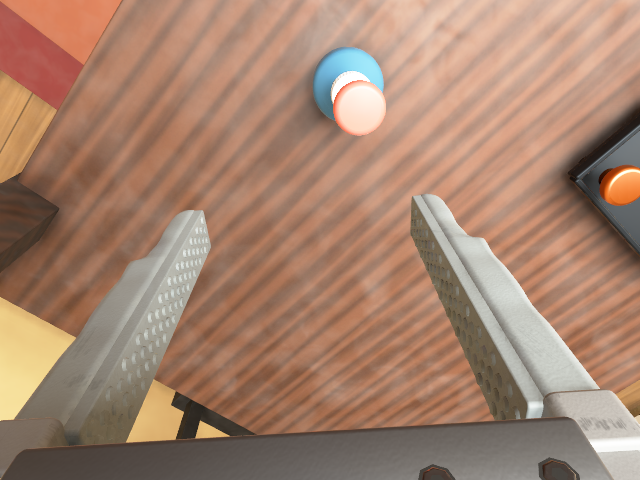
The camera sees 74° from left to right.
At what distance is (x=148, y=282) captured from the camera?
11.9 centimetres

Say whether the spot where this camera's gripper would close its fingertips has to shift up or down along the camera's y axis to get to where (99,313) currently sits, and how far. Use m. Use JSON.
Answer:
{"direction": "down", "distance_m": 0.026}

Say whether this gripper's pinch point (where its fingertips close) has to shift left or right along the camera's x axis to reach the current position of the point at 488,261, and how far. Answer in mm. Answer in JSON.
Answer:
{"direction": "right", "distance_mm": 51}

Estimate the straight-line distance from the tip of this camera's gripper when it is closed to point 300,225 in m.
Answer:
0.271

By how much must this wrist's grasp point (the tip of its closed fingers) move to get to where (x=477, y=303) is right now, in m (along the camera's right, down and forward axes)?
(0.042, 0.022, -0.066)

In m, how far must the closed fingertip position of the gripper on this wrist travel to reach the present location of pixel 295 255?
0.288

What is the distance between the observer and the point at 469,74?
1.222 feet

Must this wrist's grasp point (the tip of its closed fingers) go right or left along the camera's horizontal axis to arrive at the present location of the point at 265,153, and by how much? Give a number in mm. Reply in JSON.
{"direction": "left", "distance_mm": 47}

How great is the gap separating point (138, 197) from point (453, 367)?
0.420m

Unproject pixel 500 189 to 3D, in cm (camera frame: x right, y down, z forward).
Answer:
(18.1, -5.1, 42.4)

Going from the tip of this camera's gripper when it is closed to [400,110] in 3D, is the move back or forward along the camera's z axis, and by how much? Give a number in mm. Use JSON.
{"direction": "forward", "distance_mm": 218}

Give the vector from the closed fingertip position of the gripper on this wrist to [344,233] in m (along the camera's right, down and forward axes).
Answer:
(0.030, 0.000, 0.275)

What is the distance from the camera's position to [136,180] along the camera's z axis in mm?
411

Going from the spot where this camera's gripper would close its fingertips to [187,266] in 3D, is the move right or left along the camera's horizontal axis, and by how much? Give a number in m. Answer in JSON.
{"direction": "left", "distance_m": 0.039}

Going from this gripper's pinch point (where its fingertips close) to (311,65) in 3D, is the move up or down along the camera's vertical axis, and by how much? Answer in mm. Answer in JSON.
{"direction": "up", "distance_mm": 144}

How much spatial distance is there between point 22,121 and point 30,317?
585mm

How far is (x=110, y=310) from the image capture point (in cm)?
10.8

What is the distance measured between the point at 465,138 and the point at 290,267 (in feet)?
0.721

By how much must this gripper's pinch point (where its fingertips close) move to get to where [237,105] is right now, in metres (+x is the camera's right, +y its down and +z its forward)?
(-0.070, -0.114, 0.212)

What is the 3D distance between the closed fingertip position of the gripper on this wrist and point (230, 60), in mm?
254
